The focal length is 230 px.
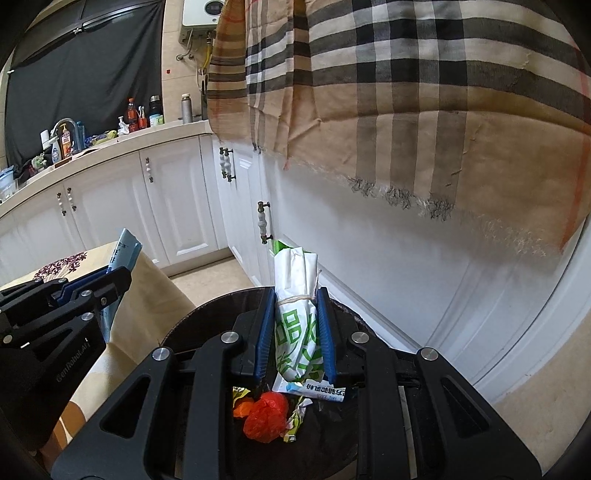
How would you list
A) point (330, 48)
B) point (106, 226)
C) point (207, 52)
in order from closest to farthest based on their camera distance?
1. point (330, 48)
2. point (106, 226)
3. point (207, 52)

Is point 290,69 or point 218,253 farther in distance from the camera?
point 218,253

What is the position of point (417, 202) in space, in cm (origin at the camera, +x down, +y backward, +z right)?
(-3.0, -17.2, 10.2)

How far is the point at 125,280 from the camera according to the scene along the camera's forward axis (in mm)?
124

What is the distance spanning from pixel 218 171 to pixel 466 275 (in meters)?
0.987

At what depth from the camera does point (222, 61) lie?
352 millimetres

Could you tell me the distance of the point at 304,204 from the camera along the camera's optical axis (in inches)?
16.54

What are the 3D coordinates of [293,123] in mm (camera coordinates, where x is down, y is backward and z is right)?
(-141, -254, -4)

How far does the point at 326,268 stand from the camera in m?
0.419

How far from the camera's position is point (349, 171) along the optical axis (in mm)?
220

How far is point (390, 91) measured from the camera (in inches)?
5.75

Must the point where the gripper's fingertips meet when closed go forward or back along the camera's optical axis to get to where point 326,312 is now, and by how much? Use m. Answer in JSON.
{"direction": "back", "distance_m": 0.033}

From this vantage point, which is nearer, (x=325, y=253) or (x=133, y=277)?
(x=133, y=277)

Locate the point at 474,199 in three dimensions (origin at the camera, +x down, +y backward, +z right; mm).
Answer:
(-29, -129, 132)

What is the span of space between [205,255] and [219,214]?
25.7 centimetres

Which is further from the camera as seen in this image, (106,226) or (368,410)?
(106,226)

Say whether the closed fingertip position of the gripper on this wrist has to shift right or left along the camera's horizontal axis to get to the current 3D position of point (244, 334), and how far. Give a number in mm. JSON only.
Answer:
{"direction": "left", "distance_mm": 22}

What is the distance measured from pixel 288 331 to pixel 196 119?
5.129 feet

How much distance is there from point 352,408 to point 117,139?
1731 millimetres

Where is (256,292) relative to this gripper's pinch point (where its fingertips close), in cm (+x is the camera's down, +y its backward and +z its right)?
(4.3, -19.2, -5.9)

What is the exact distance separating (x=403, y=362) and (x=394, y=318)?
0.841 ft

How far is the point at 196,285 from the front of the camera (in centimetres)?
110.6

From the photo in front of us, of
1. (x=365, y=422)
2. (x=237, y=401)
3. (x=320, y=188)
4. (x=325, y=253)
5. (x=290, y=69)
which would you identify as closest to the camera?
(x=365, y=422)

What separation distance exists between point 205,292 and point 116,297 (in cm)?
104.6

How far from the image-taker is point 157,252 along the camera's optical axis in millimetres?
1040

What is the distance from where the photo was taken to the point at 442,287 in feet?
0.699

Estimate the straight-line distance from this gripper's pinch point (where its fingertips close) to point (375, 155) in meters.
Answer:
0.144
